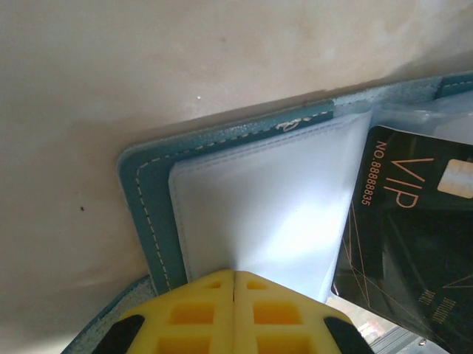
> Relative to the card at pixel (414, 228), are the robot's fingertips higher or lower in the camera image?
The robot's fingertips are lower in the camera image.
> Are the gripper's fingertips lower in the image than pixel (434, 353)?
No.
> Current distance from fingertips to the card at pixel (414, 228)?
Straight-line range from the fingertips to the card at pixel (414, 228): 62mm.
